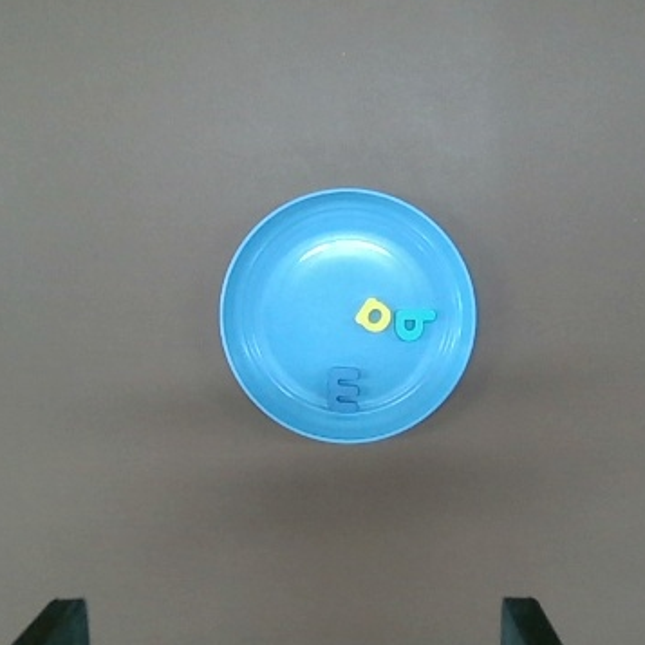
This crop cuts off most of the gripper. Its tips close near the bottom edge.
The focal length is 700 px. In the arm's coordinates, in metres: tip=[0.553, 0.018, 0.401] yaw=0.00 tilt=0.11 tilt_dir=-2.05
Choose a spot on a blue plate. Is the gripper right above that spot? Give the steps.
Blue plate: pixel (345, 304)
Going straight down, the gripper lands at: (354, 334)
Error right in the image ≈ -0.007 m
Error up in the image ≈ 0.024 m
Image right, in the arm's axes = (cos(yaw), sin(yaw)) = (cos(0.00), sin(0.00)) = (1.000, 0.000)
Image up, in the arm's axes = (-sin(yaw), cos(yaw)) = (0.000, 1.000)
Move = error right × image right + error up × image up = -0.007 × (1.000, 0.000) + 0.024 × (0.000, 1.000) = (-0.007, 0.024) m
Target = tip + move = (0.553, 0.018) + (-0.007, 0.024) = (0.546, 0.042) m
Length of the move = √((-0.007)² + 0.024²) = 0.025 m
Lined up (within 0.02 m)? 0.025 ≥ 0.02, so no
